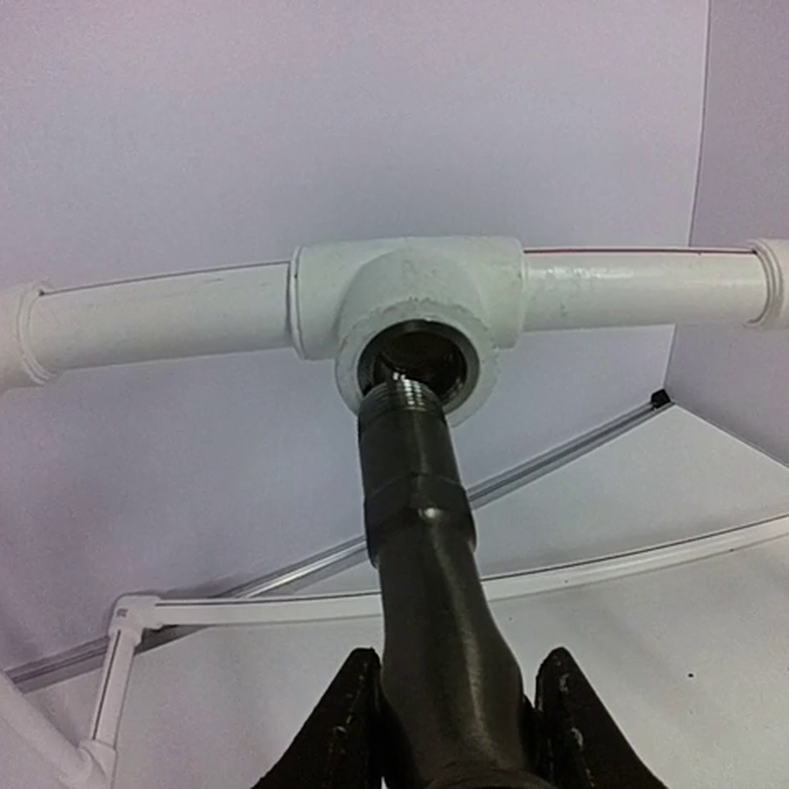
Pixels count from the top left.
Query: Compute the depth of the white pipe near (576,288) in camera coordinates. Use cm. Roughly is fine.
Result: 15 centimetres.
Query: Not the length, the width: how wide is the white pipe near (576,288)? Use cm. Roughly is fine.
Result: 2 centimetres.
